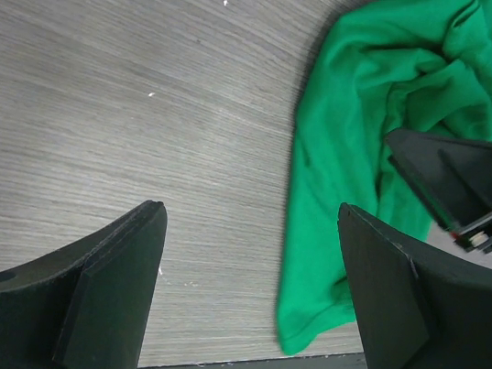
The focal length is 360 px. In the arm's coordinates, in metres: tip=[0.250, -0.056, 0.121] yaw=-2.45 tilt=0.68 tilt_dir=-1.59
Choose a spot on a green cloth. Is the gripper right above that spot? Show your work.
Green cloth: at (448, 58)
Where the gripper would land: (176, 136)
Gap right in the picture ≈ 0.218 m
Gap up in the picture ≈ 0.044 m
Picture right, in the arm's axes = (cos(yaw), sin(yaw)) = (cos(-2.45), sin(-2.45)) = (-0.770, -0.638)
Picture up, in the arm's axes = (-sin(yaw), cos(yaw)) = (0.638, -0.770)
Move = gap right * picture right + gap up * picture up = 0.218 * (-0.770, -0.638) + 0.044 * (0.638, -0.770) = (-0.140, -0.173) m
Target = tip + move = (0.250, -0.056) + (-0.140, -0.173) = (0.110, -0.229) m
Distance to move = sqrt((-0.140)^2 + (-0.173)^2) = 0.223 m
Lined up (within 0.02 m)? 0.223 >= 0.02, so no
